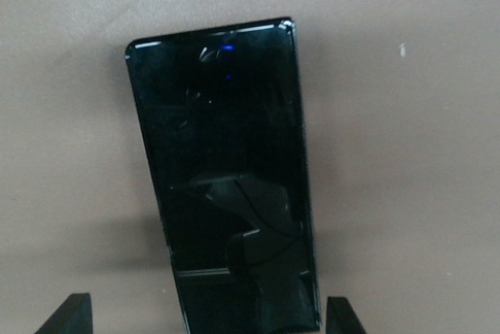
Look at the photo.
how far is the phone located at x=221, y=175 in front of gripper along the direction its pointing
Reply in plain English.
To be level with the phone located at x=221, y=175, the gripper must still advance 2.1cm.
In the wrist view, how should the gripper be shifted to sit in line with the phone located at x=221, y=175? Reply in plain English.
The gripper is lined up with the phone located at x=221, y=175 once it moves 0.3cm right and 5.1cm up.
